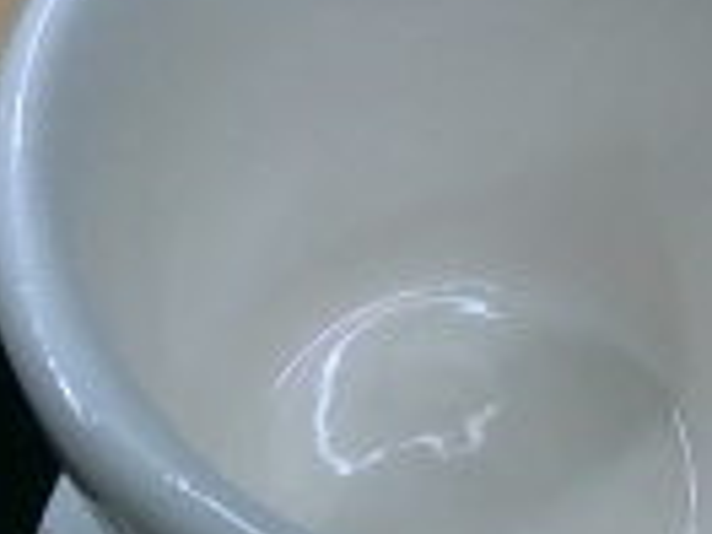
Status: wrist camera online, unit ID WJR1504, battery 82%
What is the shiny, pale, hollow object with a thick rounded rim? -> A cup or mug
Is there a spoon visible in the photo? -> No, there isn't
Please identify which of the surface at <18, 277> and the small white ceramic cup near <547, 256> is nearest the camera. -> Comparing the surface at <18, 277> with the small white ceramic cup near <547, 256>, the nearer to the camera is the surface at <18, 277>.
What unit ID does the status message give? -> WJR1504
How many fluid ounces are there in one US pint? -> There are 16 US fluid ounces in one US pint.
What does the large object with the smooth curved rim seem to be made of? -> It seems to be made of glazed ceramic.
